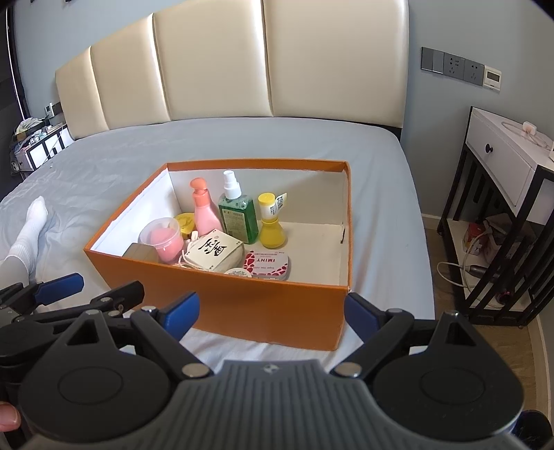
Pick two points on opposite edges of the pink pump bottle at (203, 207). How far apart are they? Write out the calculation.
Real span ≈ 8.8 cm
Endpoints: (196, 177), (210, 232)
Apparent span = sqrt((210 - 196)^2 + (232 - 177)^2) = 57 px
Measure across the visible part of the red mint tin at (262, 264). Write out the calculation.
Real span ≈ 6.5 cm
Endpoints: (244, 263), (291, 266)
Apparent span = sqrt((291 - 244)^2 + (266 - 263)^2) = 47 px
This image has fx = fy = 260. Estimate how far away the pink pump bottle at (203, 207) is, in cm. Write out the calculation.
Depth = focal length * real span / apparent span = 260 * 8.8 / 57 = 40.1 cm
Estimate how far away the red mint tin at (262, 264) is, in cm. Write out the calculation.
Depth = focal length * real span / apparent span = 260 * 6.5 / 47 = 36.0 cm
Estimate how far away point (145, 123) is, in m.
1.08
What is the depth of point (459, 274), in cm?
76.1
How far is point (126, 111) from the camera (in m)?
1.06
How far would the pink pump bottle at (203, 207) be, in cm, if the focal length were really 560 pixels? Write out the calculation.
Depth = focal length * real span / apparent span = 560 * 8.8 / 57 = 86.5 cm
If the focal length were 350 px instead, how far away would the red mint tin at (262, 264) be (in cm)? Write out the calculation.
Depth = focal length * real span / apparent span = 350 * 6.5 / 47 = 48.4 cm
